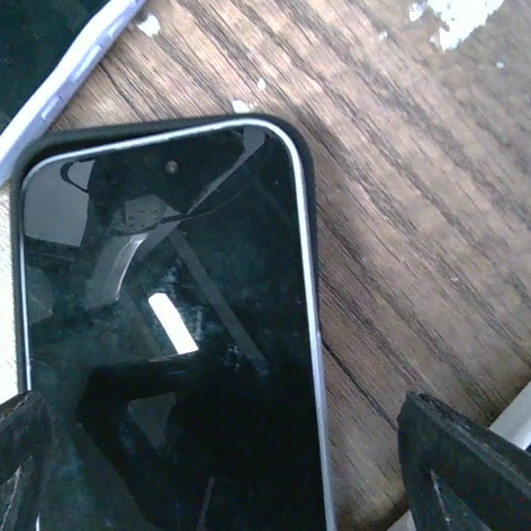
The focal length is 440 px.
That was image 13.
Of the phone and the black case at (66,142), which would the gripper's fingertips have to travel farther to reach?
the black case

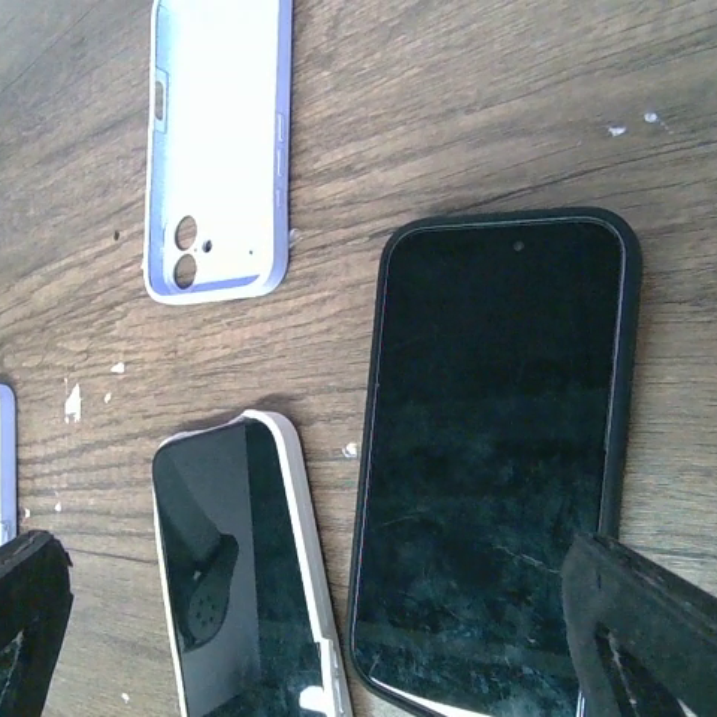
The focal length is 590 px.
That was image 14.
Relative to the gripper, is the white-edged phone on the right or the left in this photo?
left

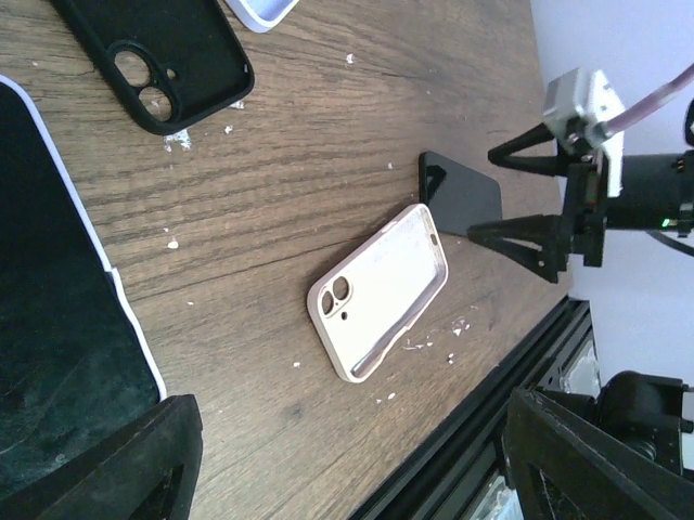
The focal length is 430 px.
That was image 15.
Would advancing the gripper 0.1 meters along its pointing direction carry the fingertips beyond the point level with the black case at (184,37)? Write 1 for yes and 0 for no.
0

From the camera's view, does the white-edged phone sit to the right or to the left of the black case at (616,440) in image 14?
left

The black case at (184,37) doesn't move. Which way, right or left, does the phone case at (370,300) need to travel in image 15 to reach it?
left

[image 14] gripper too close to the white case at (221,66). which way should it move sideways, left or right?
right

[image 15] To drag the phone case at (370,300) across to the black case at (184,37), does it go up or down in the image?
up

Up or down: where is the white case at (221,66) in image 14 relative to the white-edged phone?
up

